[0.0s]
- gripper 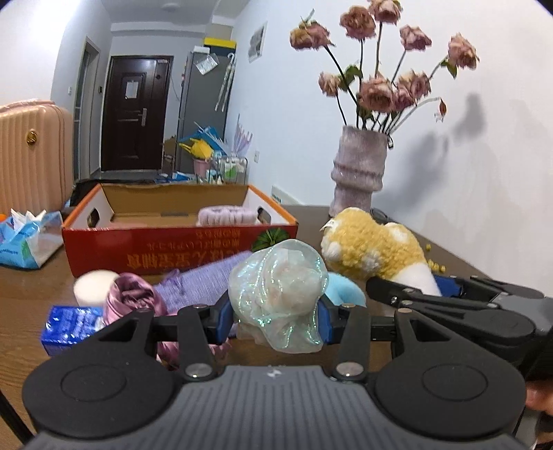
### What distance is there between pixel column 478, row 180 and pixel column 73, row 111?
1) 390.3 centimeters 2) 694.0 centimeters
1

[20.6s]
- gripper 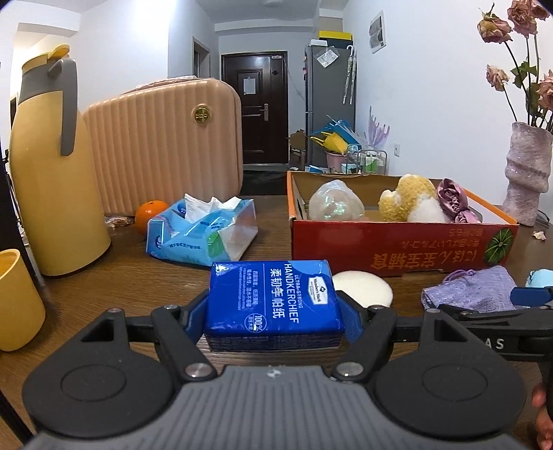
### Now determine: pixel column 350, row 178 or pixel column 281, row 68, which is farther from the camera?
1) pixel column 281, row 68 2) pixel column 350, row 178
1

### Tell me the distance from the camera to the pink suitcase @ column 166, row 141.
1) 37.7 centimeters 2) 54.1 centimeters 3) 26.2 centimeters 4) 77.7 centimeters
1

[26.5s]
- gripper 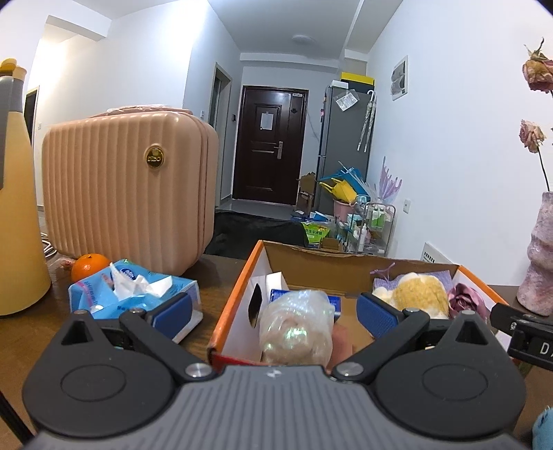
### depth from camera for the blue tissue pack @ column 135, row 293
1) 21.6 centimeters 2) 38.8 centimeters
1

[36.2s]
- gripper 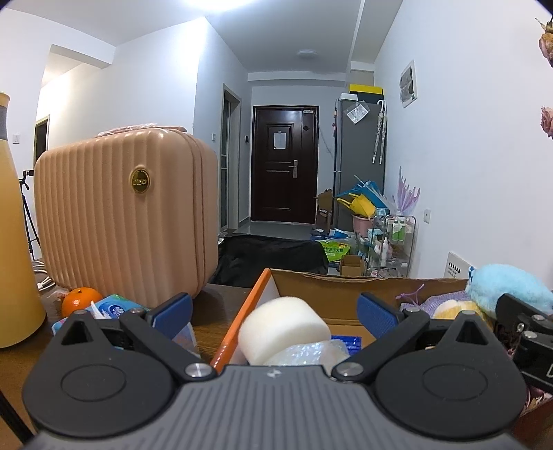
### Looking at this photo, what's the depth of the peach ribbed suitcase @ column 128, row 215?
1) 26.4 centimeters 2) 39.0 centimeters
1

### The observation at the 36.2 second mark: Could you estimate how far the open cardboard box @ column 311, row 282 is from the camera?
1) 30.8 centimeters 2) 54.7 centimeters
1

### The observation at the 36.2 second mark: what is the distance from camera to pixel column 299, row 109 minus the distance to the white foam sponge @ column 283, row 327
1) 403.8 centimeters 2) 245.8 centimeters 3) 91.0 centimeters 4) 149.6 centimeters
1

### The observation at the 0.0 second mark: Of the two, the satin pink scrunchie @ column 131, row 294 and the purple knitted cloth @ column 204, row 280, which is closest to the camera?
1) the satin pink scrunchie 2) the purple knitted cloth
1

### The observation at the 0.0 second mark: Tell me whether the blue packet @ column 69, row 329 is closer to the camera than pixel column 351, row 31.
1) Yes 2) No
1

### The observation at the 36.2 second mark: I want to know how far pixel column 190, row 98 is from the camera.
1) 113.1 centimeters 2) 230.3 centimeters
2

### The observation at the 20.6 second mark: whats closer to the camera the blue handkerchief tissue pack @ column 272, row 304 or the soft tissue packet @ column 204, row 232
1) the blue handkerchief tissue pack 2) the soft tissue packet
1

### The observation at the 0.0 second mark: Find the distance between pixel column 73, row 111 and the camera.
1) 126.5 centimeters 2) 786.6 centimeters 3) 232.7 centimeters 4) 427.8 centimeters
3

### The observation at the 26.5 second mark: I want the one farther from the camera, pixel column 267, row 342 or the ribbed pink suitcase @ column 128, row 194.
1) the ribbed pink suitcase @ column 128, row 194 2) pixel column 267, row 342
1

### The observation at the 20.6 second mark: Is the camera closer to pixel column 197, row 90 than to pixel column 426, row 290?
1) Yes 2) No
2

